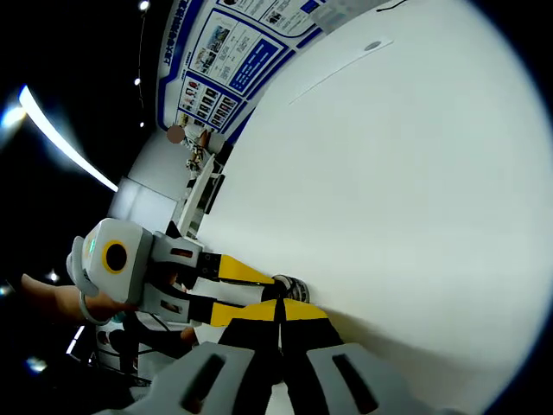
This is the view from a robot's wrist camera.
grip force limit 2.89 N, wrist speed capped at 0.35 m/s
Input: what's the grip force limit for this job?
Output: the grip force limit is 2.89 N.
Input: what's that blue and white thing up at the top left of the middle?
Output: a wall display with text and pictures
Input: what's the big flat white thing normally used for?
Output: it's a table, so it's normally used for putting things on and working at.
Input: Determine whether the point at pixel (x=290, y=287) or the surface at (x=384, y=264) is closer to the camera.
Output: the surface at (x=384, y=264)
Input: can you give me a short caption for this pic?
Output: grippers with yellow fingertips meet around a small dark object over a white table.
